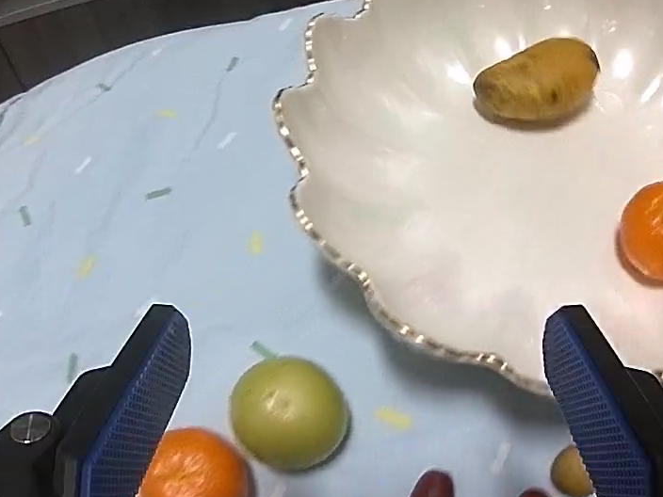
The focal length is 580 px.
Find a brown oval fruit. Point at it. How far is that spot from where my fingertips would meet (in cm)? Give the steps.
Where the fingertips would meet: pixel (365, 313), depth ≈ 13.1 cm
Brown oval fruit: pixel (536, 80), depth ≈ 30.8 cm
Ahead = object depth − fingertip depth = 30.8 − 13.1 = 17.7 cm
Right of the fingertips ≈ 9.4 cm
Down from the fingertips ≈ -8.0 cm
Total distance = √(ahead² + right² + down²) = √(17.7² + 9.4² + (-8.0)²) = 21.6 cm
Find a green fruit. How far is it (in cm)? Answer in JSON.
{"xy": [289, 412], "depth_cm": 20.0}
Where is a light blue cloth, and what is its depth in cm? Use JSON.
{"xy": [91, 200], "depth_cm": 31.5}
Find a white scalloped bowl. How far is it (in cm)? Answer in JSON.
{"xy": [440, 219], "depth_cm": 29.2}
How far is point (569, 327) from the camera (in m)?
0.10
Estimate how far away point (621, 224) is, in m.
0.27
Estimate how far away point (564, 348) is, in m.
0.10
